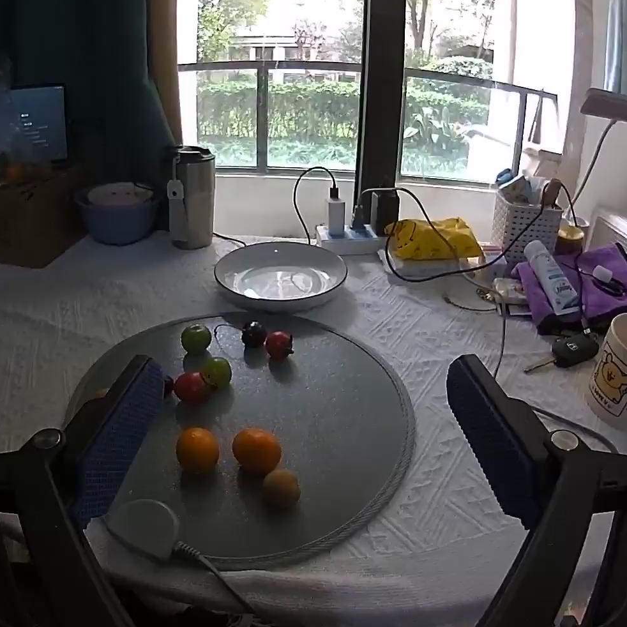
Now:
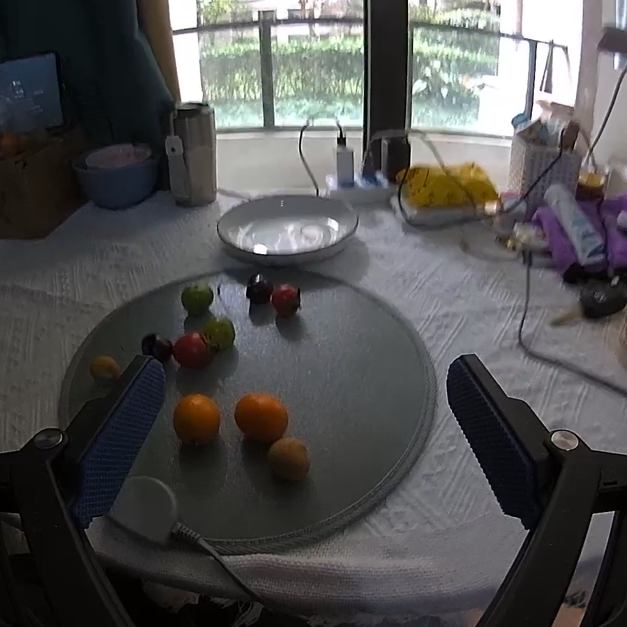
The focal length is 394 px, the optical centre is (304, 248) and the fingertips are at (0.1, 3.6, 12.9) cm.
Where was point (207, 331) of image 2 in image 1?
[206, 371]
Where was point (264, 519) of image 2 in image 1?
[258, 540]
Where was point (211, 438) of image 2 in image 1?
[210, 468]
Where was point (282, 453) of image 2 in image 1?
[275, 483]
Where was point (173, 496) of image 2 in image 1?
[176, 518]
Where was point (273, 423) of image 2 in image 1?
[267, 455]
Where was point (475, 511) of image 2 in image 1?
[448, 537]
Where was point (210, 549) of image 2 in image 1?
[209, 565]
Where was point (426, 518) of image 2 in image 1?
[403, 542]
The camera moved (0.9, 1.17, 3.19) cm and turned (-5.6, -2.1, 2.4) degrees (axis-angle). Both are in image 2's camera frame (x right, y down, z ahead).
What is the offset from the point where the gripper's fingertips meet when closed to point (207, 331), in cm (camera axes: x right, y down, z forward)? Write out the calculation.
In image 1: (206, 371)
Lens distortion: too large to triangulate
Depth by eye ~ 32.2 cm
Right of the camera ~ -8.2 cm
Down from the camera ~ 7.1 cm
Offset = (right, down, depth) - fingertips = (-8.2, 7.1, 32.2) - (0.1, 3.6, 12.9) = (-8.3, 3.5, 19.3) cm
Would closing now pinch that exact spot? no
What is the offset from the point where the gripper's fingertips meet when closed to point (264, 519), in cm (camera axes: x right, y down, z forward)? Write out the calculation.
In image 1: (258, 540)
Lens distortion: too large to triangulate
Depth by eye ~ 19.3 cm
Right of the camera ~ -2.4 cm
Down from the camera ~ 16.1 cm
Offset = (right, down, depth) - fingertips = (-2.4, 16.1, 19.3) - (0.1, 3.6, 12.9) = (-2.5, 12.5, 6.4) cm
Would closing now pinch that exact spot? no
